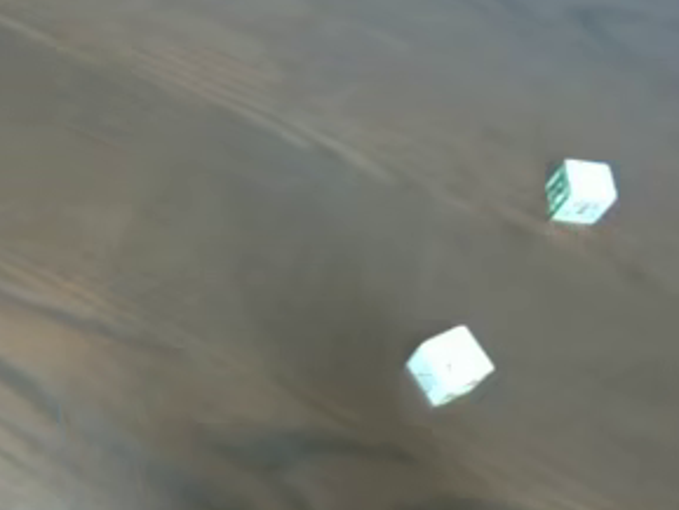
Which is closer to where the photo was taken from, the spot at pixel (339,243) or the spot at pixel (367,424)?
The spot at pixel (367,424)
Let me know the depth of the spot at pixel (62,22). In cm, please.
54.5cm
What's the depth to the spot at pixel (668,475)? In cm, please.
46.2cm
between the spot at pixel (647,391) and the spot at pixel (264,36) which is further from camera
The spot at pixel (264,36)
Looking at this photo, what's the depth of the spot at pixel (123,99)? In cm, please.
51.8cm
